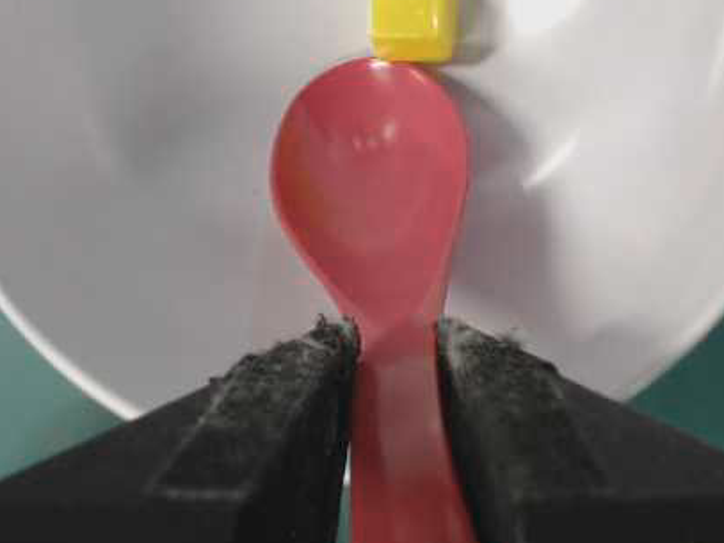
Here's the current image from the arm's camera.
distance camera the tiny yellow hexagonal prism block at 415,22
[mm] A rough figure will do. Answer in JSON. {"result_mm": 217}
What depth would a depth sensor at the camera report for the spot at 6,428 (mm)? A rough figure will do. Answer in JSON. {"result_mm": 266}
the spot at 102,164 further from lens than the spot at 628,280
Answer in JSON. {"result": true}
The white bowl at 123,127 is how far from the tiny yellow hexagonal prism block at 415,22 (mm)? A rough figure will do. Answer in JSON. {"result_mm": 59}
